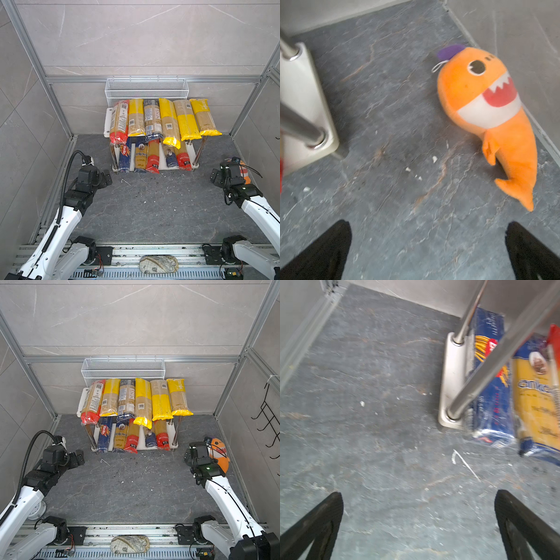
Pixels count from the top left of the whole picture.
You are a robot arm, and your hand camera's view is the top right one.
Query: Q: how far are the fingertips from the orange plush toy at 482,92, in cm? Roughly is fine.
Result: 17
